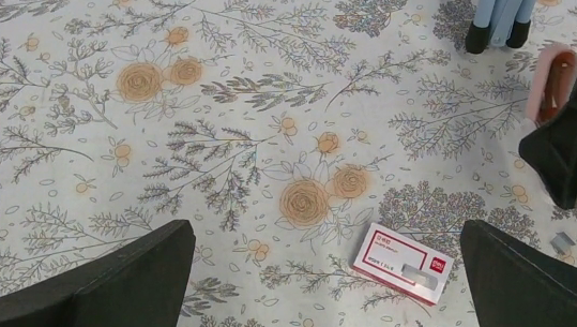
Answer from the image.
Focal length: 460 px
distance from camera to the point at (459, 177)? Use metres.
0.373 metres
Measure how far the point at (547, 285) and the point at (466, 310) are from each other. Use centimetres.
27.8 centimetres
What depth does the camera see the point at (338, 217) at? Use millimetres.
367 millimetres
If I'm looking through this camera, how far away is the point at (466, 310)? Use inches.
13.2 inches
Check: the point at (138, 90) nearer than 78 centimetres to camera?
Yes
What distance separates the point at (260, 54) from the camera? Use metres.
0.424 metres
